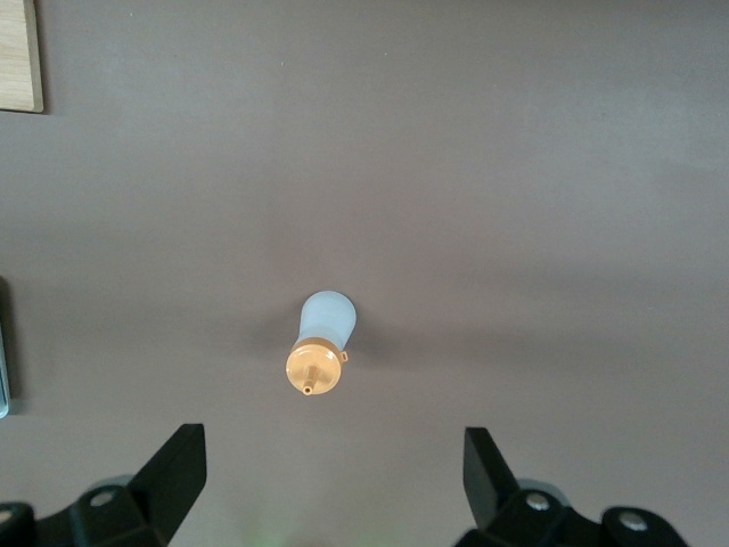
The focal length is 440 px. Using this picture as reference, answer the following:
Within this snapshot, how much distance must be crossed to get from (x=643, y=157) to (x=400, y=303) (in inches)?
13.37

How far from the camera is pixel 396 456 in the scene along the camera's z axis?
0.626 m

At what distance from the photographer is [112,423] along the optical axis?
61.8cm

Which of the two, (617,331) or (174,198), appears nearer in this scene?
(174,198)

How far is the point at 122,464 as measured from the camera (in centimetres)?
63.5

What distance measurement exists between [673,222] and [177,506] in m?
0.612

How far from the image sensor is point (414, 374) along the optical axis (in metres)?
0.593

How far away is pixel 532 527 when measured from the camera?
9.5 cm

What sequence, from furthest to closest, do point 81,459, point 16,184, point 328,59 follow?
point 81,459 > point 16,184 > point 328,59

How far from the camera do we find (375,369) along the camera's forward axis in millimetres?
593

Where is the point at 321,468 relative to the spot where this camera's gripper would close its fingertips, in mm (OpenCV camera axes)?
(-55, 219, 469)

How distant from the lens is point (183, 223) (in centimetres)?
54.7

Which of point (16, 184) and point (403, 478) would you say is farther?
point (403, 478)

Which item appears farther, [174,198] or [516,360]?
[516,360]

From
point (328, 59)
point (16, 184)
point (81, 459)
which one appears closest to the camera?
point (328, 59)

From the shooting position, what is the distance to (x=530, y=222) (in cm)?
54.2

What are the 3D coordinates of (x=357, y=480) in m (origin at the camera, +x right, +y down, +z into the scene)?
(-0.015, 0.297, 0.636)

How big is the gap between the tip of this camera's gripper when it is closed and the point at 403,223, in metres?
0.404

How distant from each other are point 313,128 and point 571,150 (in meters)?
0.306

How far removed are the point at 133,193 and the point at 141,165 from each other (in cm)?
3.6

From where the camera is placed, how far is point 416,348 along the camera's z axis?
584 millimetres

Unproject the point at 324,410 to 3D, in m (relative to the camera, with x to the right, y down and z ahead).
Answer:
(-0.060, 0.187, 0.609)

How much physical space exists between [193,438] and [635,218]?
56.8 cm

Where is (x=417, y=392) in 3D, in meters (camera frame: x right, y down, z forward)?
(0.068, 0.159, 0.600)

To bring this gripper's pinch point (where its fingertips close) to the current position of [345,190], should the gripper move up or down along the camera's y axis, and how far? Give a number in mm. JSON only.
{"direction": "up", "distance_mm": 162}

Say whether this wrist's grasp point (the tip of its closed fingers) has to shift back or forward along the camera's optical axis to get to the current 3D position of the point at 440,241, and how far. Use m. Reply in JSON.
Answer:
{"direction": "forward", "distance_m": 0.384}

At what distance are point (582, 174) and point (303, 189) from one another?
337mm
